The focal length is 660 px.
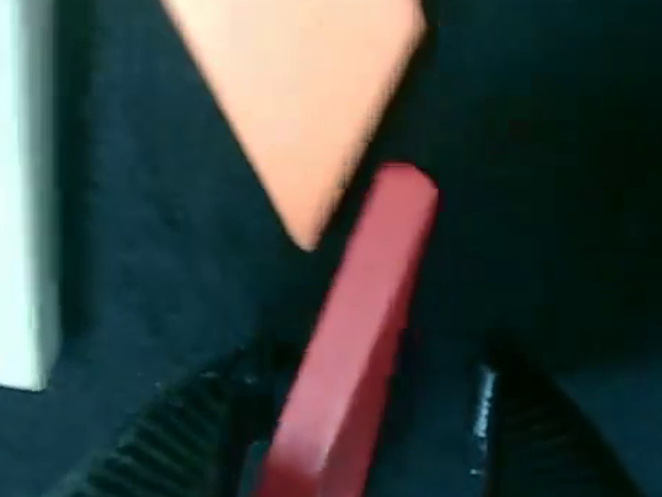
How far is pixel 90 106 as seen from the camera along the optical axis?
0.09 m

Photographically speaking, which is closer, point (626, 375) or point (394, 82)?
point (394, 82)

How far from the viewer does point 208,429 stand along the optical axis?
0.10 meters

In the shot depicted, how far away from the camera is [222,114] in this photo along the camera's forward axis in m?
0.09

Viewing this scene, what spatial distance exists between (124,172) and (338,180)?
32 mm

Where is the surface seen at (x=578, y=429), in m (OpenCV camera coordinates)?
(0.037, 0.027, 0.099)

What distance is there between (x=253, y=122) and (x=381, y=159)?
2.0cm

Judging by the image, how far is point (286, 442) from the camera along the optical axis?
96mm

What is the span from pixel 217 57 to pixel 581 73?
0.152 feet

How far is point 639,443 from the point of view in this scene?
0.443ft

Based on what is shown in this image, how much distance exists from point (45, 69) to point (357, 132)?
0.04 meters

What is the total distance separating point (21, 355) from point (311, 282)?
0.05 m

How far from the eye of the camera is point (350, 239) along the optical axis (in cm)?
10.4

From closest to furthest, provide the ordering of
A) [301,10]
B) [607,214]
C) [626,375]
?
[301,10] < [607,214] < [626,375]

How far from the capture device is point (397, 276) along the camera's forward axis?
9.6 centimetres

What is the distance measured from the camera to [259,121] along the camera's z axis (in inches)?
3.36

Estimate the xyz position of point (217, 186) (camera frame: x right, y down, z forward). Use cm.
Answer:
(-1.7, -0.9, 9.8)

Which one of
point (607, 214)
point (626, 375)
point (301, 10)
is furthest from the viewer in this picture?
point (626, 375)

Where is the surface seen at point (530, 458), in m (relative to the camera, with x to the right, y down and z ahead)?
(0.028, 0.030, 0.093)

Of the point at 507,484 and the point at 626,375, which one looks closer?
the point at 507,484

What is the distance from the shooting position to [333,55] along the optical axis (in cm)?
8.0

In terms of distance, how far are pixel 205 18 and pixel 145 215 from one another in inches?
1.40
